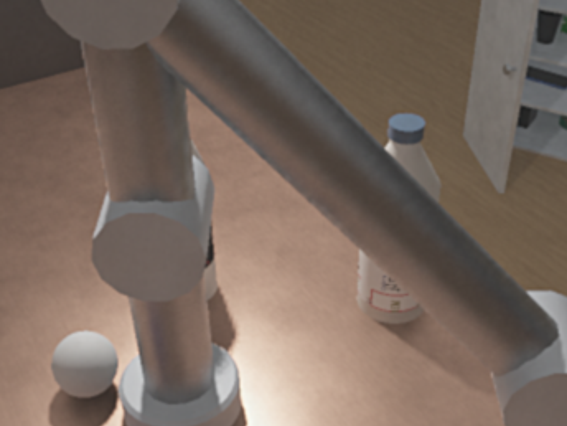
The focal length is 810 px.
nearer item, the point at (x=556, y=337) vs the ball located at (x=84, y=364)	The point at (x=556, y=337)
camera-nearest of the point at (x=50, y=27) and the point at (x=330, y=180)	The point at (x=330, y=180)
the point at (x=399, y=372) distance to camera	725 millimeters
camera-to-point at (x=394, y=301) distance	761 millimeters
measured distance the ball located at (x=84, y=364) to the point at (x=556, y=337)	376 millimeters
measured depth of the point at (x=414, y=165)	694 millimeters
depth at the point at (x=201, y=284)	610 millimeters
